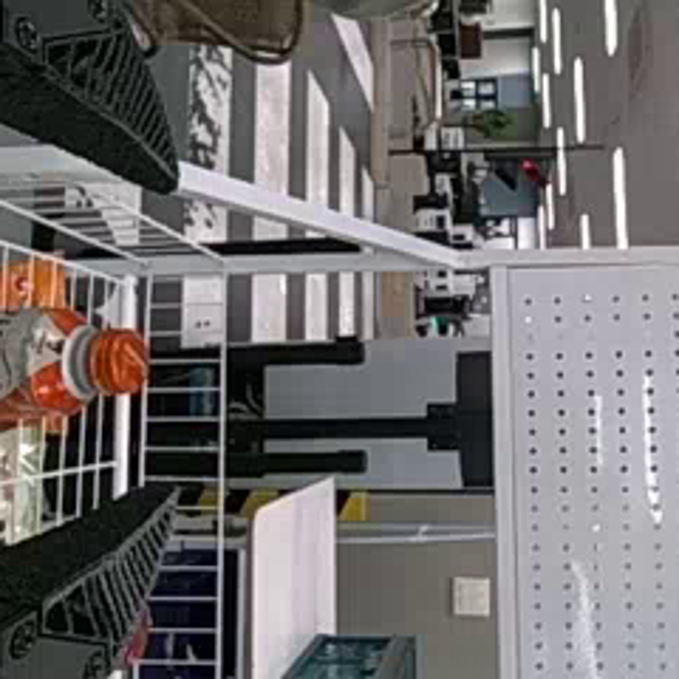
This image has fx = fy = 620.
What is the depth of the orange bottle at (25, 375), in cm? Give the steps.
Physical size ≈ 6.1 cm
Edge pixels: (25, 309), (25, 417)
Apparent size = 417 − 309 = 108 px
Distance = focal length × physical size / apparent size = 620 × 6.1 / 108 = 35.0 cm
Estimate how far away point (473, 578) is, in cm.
210.0
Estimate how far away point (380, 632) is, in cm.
213.8
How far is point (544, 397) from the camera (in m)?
0.527
